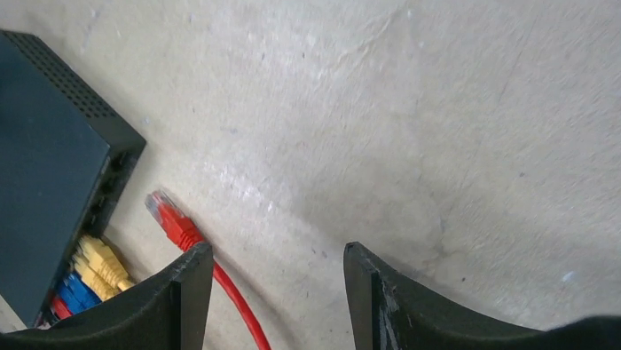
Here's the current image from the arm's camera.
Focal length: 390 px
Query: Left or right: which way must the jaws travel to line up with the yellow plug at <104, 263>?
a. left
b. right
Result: a.
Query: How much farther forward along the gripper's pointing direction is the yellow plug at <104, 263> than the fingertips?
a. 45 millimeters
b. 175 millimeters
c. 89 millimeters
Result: a.
